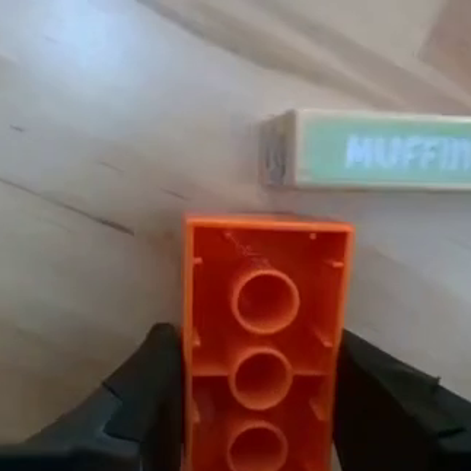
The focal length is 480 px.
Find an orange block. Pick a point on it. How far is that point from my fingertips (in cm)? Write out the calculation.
Where the fingertips would meet: pixel (257, 345), depth ≈ 10.9 cm
Orange block: pixel (267, 263), depth ≈ 9.4 cm
Ahead = object depth - fingertip depth = 9.4 - 10.9 = -1.5 cm
Right of the fingertips ≈ 0.1 cm
Down from the fingertips ≈ -1.9 cm
Straight-line distance = √(ahead² + right² + down²) = √((-1.5)² + 0.1² + (-1.9)²) = 2.4 cm
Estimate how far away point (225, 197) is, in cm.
11.0
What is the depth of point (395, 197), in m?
0.115
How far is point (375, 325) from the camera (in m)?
0.121
